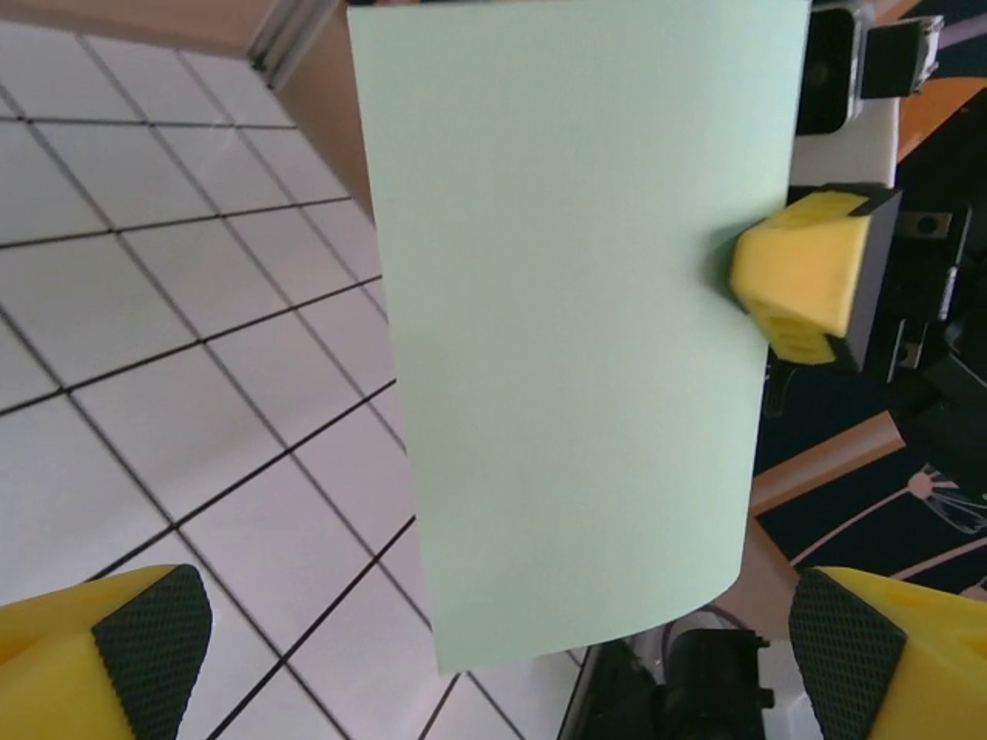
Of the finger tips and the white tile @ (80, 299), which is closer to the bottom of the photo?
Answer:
the finger tips
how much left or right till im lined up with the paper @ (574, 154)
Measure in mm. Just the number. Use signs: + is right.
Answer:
19
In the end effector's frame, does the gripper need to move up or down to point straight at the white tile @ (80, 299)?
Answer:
down
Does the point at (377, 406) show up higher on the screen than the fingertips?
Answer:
yes
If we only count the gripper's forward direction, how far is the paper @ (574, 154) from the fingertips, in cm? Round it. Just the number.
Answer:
9
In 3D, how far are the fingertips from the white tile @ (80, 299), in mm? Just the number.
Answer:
399
